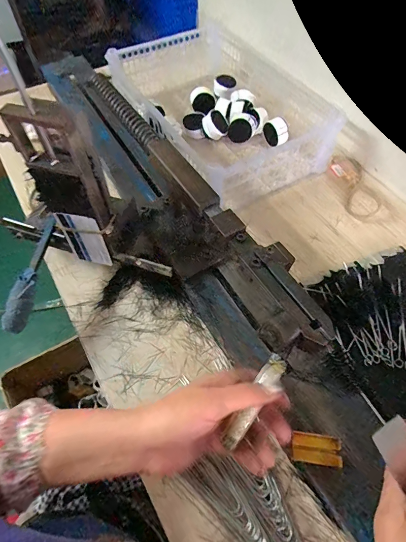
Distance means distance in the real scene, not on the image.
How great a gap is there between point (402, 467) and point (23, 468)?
28.7 centimetres

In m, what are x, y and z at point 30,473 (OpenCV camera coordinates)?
(-0.143, 0.168, 0.269)

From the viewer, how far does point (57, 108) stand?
0.964 ft

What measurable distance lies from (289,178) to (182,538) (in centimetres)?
55.6

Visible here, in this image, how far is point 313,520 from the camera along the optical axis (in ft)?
1.165

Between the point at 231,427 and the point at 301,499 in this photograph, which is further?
the point at 301,499

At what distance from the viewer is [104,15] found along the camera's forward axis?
5.563 feet

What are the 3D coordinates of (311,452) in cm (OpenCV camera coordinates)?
(11.4, 19.1, 34.1)

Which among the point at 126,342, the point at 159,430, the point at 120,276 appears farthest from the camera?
the point at 120,276

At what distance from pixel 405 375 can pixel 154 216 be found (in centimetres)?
40.9

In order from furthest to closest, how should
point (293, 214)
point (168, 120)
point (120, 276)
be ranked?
1. point (168, 120)
2. point (293, 214)
3. point (120, 276)

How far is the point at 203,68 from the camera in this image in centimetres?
71.2

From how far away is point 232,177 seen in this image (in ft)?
1.596

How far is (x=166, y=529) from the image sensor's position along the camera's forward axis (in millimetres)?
342

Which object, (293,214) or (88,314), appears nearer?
(88,314)

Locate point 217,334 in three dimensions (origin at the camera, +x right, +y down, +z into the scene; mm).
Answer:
(20, 87, 440)

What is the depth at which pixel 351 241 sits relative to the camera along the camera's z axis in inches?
21.26

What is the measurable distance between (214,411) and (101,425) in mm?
96

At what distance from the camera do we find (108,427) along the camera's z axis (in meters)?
0.269

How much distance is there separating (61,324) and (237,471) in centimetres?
110.9

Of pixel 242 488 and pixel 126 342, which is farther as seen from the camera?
pixel 126 342

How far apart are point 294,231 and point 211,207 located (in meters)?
0.212

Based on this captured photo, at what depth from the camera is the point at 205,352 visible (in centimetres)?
44.6
